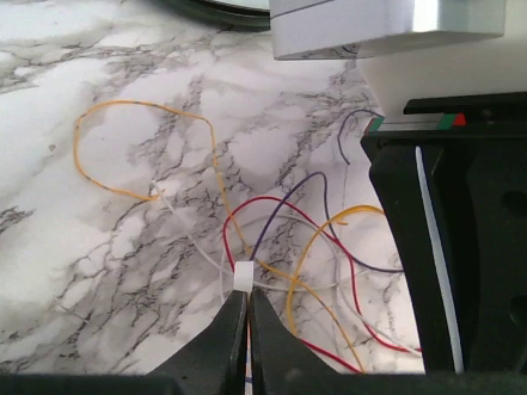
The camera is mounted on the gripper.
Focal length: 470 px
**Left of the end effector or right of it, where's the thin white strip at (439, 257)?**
right

